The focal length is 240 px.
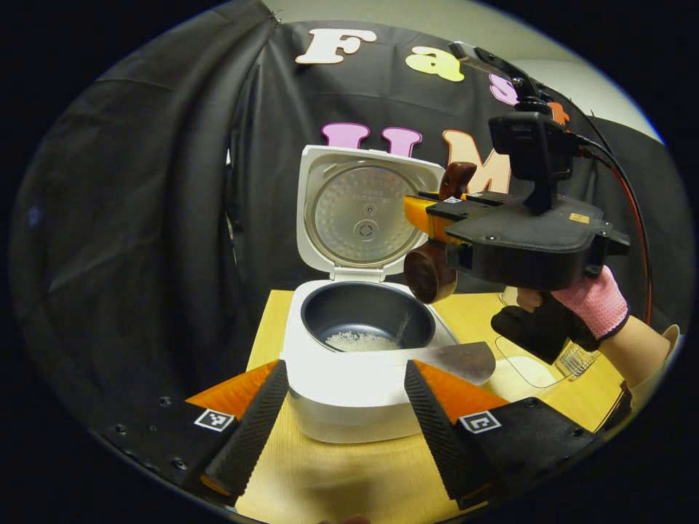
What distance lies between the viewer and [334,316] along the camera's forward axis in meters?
0.399

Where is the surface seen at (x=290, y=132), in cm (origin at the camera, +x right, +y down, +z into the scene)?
(-17.3, -43.8, 57.7)

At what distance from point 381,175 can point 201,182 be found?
46.0cm

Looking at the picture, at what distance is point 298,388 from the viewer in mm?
148

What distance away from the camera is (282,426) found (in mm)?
240

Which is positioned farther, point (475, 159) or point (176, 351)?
point (475, 159)

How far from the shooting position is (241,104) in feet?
1.552

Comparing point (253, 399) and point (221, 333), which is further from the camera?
point (221, 333)

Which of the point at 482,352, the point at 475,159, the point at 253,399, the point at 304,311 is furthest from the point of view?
the point at 475,159

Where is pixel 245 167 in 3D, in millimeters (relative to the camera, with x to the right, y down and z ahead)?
(-292, -307, 560)

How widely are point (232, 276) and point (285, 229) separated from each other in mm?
242

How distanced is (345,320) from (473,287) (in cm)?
65.5

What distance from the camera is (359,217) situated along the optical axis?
360 mm

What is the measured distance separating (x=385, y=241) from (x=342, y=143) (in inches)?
17.18

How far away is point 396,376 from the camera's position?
17.0cm

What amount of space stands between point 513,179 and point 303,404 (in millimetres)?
946

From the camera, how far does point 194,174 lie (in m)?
0.447

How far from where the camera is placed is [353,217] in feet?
1.178

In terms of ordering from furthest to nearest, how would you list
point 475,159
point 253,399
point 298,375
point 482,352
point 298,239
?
1. point 475,159
2. point 298,239
3. point 482,352
4. point 298,375
5. point 253,399

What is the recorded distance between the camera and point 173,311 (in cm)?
48.3

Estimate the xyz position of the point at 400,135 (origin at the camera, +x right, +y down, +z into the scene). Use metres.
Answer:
(0.153, -0.435, 0.591)

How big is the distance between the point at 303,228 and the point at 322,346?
7.96 inches

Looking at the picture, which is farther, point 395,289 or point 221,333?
point 221,333
